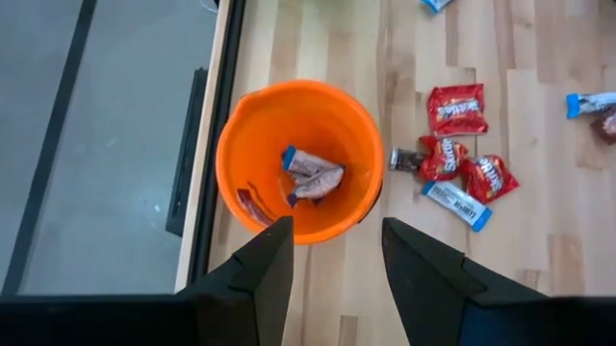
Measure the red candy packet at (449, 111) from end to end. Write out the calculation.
Physical size ~ 7.8 cm
Endpoints: (428, 113), (483, 108)
Apparent size = sqrt((483 - 428)**2 + (113 - 108)**2) = 55 px
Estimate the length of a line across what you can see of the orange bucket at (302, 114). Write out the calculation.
Physical size ~ 16.6 cm
Endpoints: (221, 137), (380, 184)
Apparent size = sqrt((380 - 221)**2 + (184 - 137)**2) = 166 px
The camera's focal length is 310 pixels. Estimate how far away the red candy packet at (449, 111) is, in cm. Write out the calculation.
Depth = focal length * physical size / apparent size = 310 * 7.8 / 55 = 44.0 cm
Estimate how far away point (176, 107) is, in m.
1.380
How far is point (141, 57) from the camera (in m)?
1.440
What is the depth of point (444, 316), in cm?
6.7
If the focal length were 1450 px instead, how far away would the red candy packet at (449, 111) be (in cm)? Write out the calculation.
Depth = focal length * physical size / apparent size = 1450 * 7.8 / 55 = 205.6 cm
